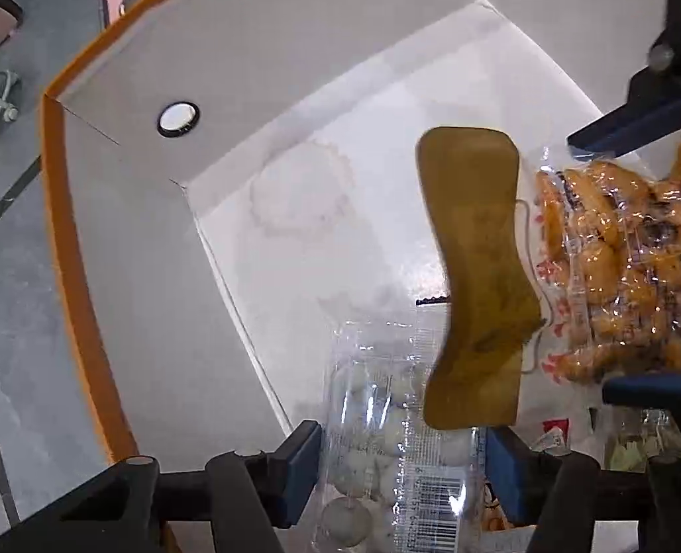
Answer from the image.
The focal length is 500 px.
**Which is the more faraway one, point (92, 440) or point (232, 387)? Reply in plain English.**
Of the two, point (92, 440) and point (232, 387), the farther is point (92, 440).

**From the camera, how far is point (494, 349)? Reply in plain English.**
From the viewpoint of this photo, point (494, 349) is 143 millimeters away.

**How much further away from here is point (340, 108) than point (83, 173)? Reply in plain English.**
How much farther point (340, 108) is than point (83, 173) from the camera: 77 millimeters.

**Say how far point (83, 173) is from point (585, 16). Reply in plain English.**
The Euclidean distance from point (83, 173) to point (585, 16) measures 217 millimeters.

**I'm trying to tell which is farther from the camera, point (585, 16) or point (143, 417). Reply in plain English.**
Between point (585, 16) and point (143, 417), the more distant from the lens is point (585, 16).

